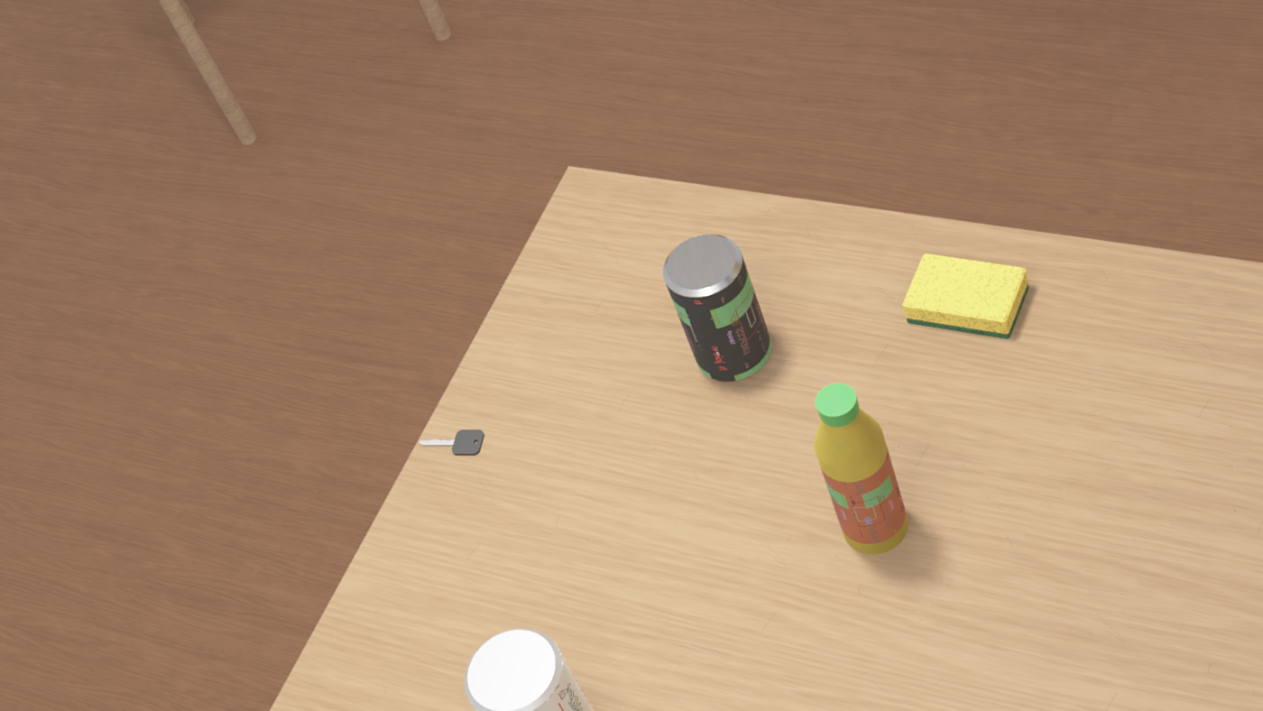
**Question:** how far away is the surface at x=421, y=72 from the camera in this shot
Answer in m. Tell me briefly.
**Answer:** 3.56 m.

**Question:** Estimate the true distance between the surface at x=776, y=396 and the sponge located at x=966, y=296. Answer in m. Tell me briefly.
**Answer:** About 0.18 m apart.

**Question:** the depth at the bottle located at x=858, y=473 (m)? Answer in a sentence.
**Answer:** It's 1.53 m away.

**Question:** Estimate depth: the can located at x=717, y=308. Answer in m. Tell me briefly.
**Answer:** Approximately 1.67 m.

